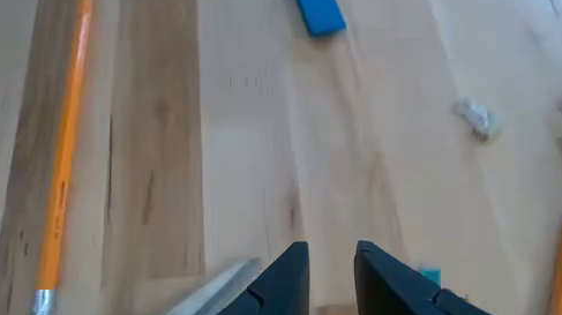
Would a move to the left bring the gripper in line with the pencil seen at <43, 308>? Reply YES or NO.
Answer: YES.
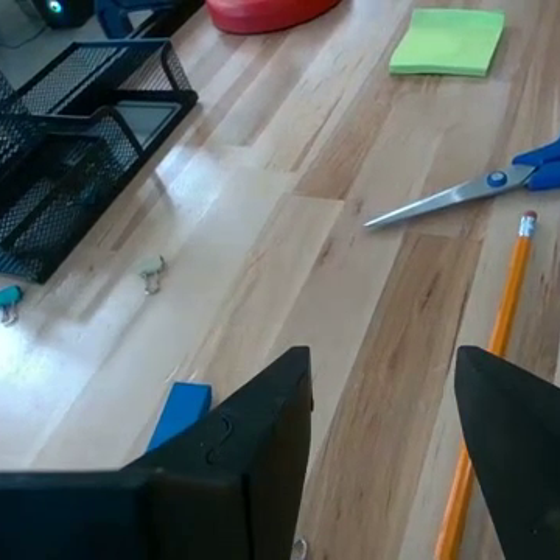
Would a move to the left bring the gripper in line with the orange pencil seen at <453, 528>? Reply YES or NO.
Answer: NO.
